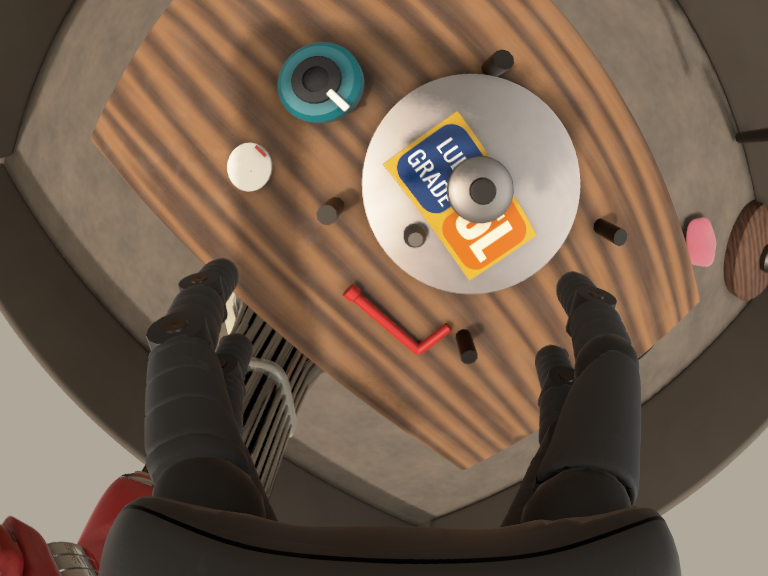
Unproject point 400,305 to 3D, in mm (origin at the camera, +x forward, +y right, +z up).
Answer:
(426, 21, -23)

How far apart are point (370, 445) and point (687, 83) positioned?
2422 mm

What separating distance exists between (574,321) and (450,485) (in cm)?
221.5

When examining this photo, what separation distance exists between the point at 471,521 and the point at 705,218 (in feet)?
7.532

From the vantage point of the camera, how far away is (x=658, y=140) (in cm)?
93.8

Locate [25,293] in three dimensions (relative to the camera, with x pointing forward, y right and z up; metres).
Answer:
(0.961, -1.816, -0.028)

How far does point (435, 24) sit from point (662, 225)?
0.407 m

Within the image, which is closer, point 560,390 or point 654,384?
point 560,390

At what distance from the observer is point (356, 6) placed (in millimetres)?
272

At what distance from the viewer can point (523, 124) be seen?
1.022 ft

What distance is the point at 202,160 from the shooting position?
35.2cm

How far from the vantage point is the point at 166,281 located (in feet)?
4.309

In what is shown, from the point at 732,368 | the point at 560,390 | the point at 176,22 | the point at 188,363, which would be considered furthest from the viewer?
the point at 732,368

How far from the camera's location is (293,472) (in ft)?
5.728

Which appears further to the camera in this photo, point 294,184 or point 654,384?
point 654,384

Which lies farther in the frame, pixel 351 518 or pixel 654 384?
pixel 351 518

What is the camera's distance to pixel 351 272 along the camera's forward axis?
0.410 metres

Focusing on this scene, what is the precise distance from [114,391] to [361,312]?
61.53 inches

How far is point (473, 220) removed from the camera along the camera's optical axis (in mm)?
350

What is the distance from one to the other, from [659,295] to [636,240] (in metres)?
0.121

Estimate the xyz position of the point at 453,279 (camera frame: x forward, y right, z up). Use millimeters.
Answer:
(395, 84, 10)

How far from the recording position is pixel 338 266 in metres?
0.407

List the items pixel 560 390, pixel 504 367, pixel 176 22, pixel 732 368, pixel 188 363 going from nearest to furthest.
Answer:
1. pixel 188 363
2. pixel 560 390
3. pixel 176 22
4. pixel 504 367
5. pixel 732 368
